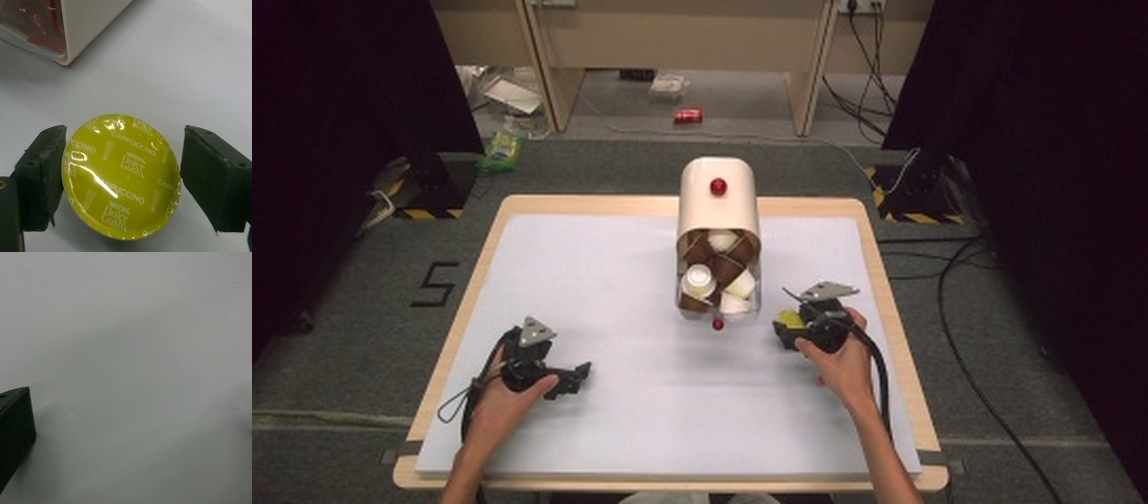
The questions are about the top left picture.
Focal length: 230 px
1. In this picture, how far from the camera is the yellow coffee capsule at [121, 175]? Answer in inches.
3.5 inches
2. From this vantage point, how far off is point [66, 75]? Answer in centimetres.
16.3 centimetres
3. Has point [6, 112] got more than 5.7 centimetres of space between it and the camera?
yes
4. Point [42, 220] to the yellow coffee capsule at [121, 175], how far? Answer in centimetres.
3.3 centimetres
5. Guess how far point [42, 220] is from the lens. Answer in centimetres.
7.0 centimetres
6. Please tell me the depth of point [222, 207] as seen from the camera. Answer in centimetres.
7.5 centimetres
